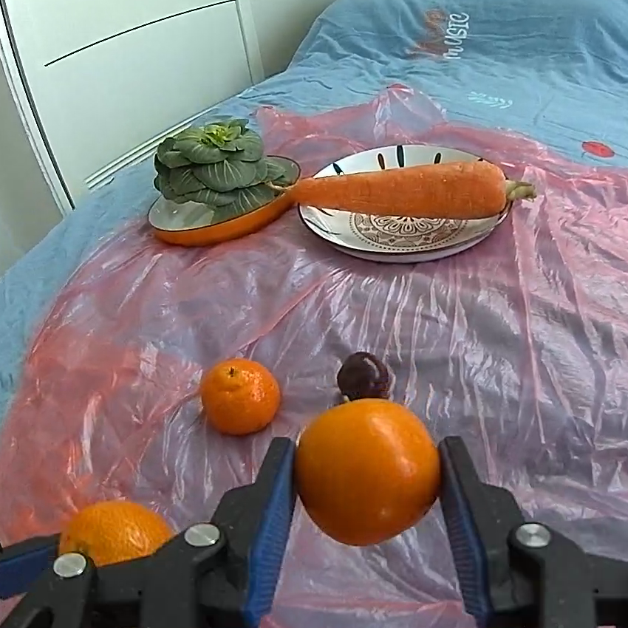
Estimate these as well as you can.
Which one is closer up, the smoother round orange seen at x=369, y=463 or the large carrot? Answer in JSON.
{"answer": "smoother round orange"}
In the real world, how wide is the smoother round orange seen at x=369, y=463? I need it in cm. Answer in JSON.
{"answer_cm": 3.7}
